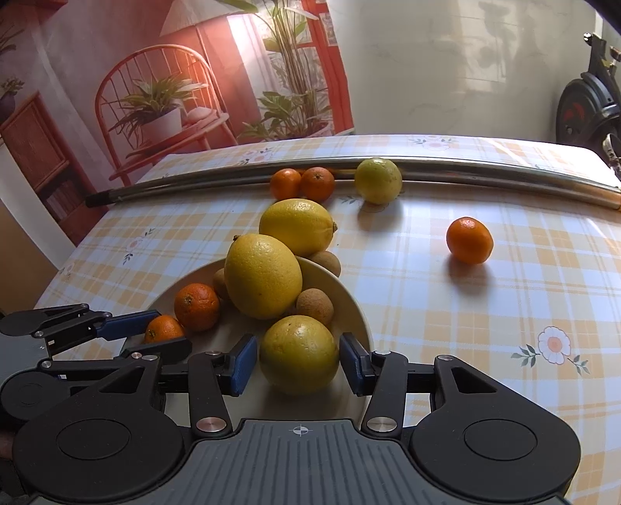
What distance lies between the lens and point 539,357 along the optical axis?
5.55 inches

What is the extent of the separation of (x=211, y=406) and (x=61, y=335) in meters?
0.177

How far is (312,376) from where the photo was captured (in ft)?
0.425

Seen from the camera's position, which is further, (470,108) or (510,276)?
(470,108)

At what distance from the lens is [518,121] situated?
942mm

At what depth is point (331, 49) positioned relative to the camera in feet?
2.828

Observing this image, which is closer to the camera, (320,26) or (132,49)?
(132,49)

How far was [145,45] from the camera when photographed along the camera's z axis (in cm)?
59.8

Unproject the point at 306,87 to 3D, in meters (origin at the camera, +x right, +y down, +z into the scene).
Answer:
(0.031, -0.690, 0.930)

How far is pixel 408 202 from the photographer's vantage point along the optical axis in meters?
0.279

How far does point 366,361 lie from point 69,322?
210mm

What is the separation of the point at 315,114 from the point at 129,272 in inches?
37.99

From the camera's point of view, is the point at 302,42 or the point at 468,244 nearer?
the point at 468,244

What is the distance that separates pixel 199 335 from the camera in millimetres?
228

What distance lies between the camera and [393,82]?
41.70 inches

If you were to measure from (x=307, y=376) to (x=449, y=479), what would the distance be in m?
0.095

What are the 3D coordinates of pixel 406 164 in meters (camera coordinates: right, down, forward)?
(0.118, -0.116, 0.283)
